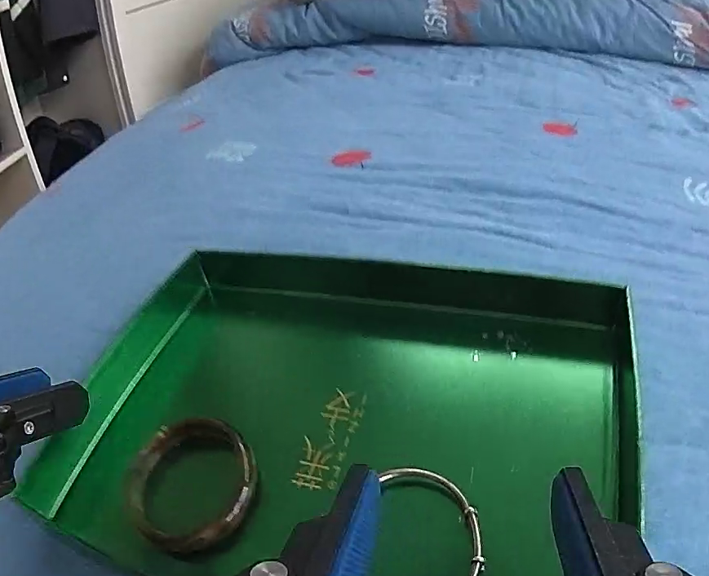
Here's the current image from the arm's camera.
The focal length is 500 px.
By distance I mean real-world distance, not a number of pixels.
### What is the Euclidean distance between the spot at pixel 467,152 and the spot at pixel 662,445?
Approximately 38 centimetres

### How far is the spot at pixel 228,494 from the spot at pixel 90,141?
Approximately 151 centimetres

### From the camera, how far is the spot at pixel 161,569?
Approximately 20 centimetres

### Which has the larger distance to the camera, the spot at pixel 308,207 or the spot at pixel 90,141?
The spot at pixel 90,141

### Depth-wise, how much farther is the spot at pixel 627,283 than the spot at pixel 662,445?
Approximately 11 centimetres

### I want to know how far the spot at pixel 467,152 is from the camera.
Approximately 52 centimetres

